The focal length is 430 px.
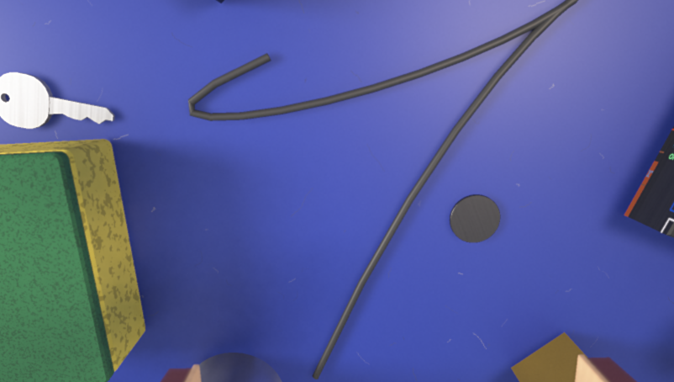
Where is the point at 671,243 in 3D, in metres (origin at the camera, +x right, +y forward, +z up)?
(0.162, 0.210, -0.026)

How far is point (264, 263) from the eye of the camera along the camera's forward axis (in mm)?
210

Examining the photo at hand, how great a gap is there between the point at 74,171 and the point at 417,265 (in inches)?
6.02

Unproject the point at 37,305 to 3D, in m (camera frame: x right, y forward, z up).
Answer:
(-0.118, 0.171, -0.045)

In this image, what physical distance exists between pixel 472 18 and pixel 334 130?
7.5cm

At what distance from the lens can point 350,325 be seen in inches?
8.62

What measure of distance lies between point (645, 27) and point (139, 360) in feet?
0.93

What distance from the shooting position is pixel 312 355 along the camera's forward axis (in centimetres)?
22.3

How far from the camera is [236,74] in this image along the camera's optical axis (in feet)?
0.60

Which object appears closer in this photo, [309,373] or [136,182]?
[136,182]

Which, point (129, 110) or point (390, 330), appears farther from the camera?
point (390, 330)

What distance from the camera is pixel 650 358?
226 mm

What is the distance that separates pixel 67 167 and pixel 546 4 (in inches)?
7.92

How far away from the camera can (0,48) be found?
183 mm

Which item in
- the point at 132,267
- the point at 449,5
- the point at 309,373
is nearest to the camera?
the point at 449,5

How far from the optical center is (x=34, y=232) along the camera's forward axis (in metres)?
0.16

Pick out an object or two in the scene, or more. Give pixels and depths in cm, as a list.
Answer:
- key (39, 103): 18.7 cm
- sponge (55, 266): 16.7 cm
- coin (475, 218): 20.3 cm

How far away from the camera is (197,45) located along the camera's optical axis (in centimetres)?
18.4
